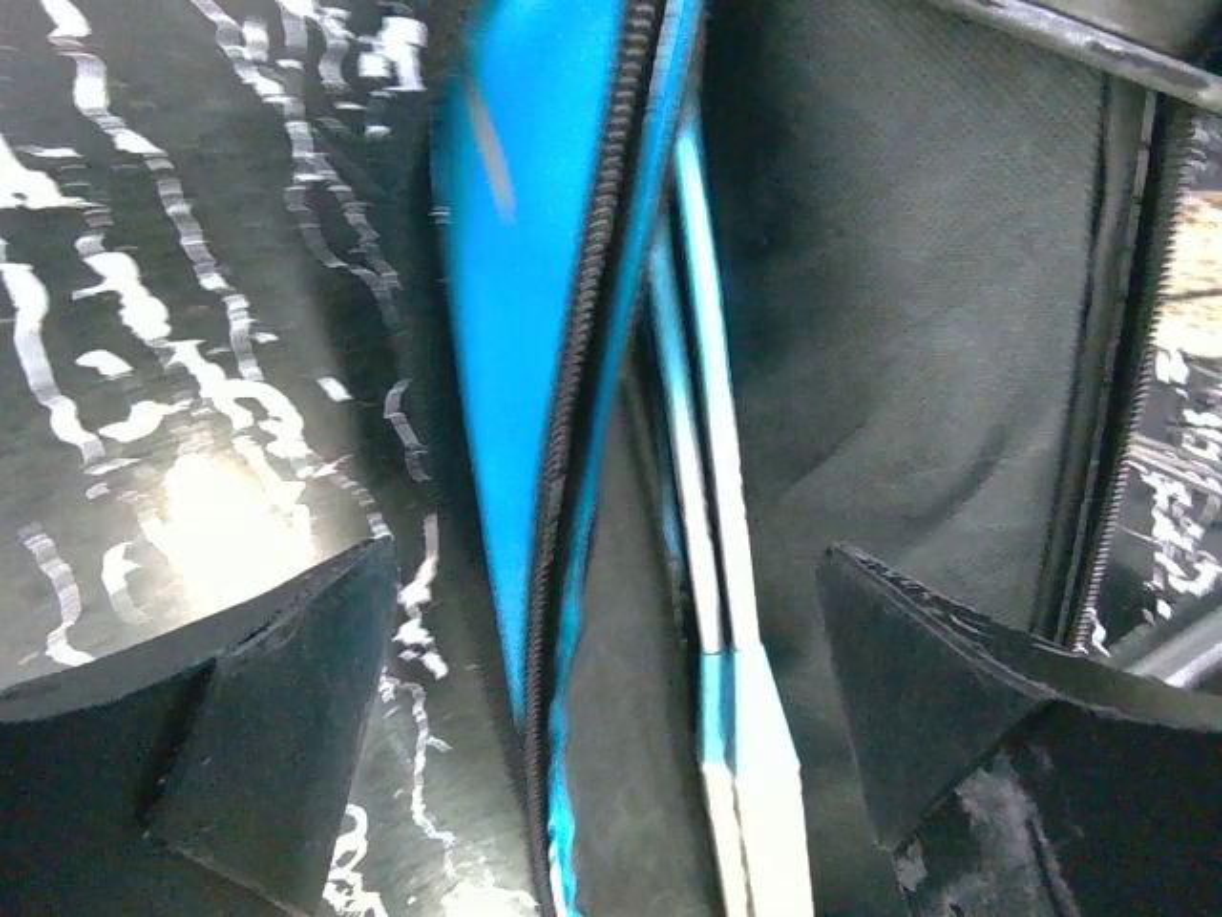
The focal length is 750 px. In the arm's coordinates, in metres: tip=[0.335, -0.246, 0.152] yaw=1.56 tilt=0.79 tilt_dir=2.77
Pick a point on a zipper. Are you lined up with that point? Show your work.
Zipper: at (1169, 172)
Spot straight below the gripper: (481, 467)
Gap right in the picture ≈ 0.091 m
Gap up in the picture ≈ 0.074 m
Picture right, in the arm's axes = (cos(yaw), sin(yaw)) = (cos(1.56), sin(1.56)) = (0.011, 1.000)
Picture up, in the arm's axes = (-sin(yaw), cos(yaw)) = (-1.000, 0.011)
Move = gap right × picture right + gap up × picture up = 0.091 × (0.011, 1.000) + 0.074 × (-1.000, 0.011) = (-0.073, 0.092) m
New position = tip + move = (0.335, -0.246) + (-0.073, 0.092) = (0.262, -0.154) m
Distance to move = √((-0.073)² + 0.092²) = 0.117 m
Lined up (within 0.02 m)? 0.117 ≥ 0.02, so no
